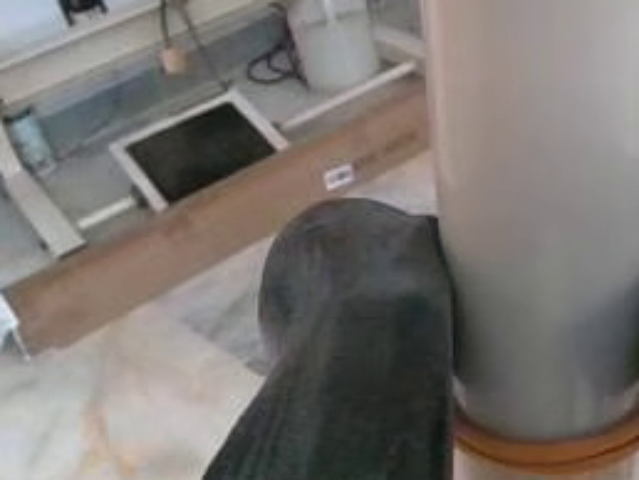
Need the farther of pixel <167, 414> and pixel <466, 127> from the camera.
Pixel <167, 414> lies farther out.

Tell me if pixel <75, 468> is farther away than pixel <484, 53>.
yes

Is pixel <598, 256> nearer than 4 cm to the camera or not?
no

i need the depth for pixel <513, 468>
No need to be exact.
Depth: 10 cm.

